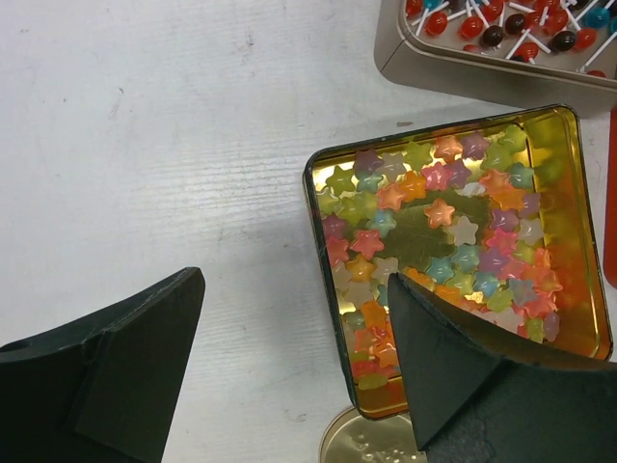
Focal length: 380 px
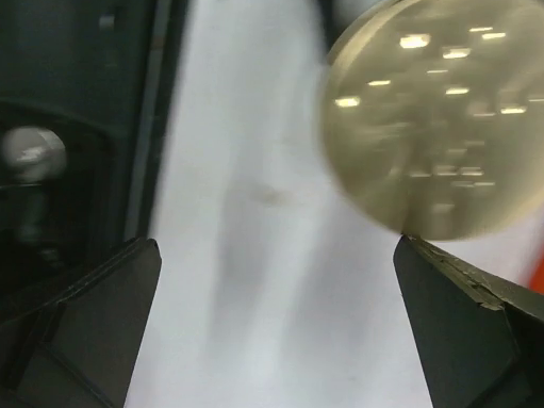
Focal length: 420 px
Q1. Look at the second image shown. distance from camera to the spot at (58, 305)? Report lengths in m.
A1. 0.088

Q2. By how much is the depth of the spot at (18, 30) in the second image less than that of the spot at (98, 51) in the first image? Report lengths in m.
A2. 0.065

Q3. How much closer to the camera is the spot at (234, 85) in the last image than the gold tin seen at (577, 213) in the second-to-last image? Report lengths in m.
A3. 0.049

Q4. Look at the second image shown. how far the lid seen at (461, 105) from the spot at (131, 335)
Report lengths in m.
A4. 0.121

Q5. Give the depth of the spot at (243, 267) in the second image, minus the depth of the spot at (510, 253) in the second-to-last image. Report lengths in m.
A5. -0.045

